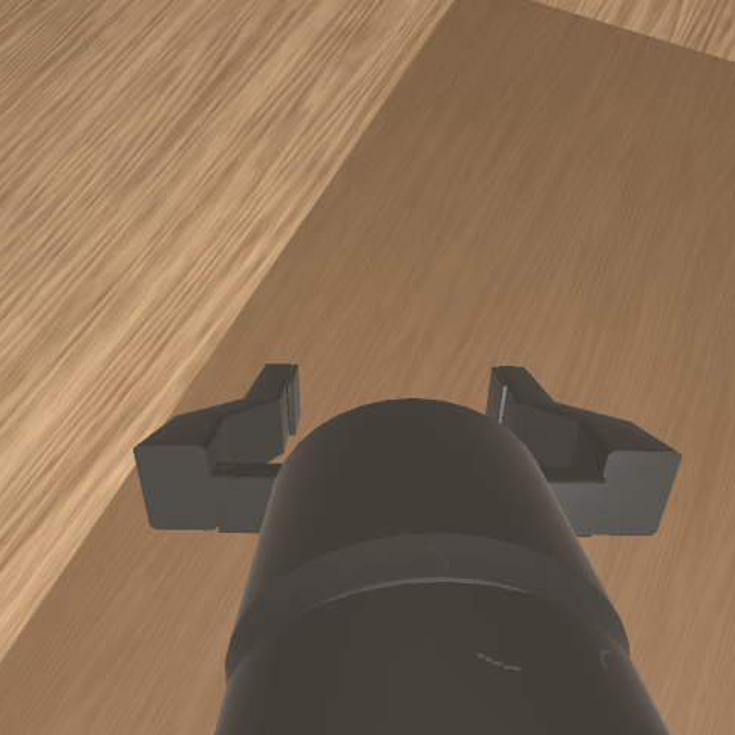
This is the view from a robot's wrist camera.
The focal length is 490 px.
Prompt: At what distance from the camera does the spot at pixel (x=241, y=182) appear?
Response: ~31.9 centimeters

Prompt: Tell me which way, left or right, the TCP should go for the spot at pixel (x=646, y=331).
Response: right

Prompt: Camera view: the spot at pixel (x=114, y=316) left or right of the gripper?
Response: left

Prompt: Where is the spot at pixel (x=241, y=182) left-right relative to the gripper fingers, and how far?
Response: left by 9.3 centimeters

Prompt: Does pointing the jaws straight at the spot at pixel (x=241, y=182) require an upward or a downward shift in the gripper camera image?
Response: up

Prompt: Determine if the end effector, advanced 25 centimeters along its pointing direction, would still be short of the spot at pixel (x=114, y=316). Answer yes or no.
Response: no

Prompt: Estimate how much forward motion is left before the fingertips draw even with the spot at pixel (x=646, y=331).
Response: ~10.4 centimeters

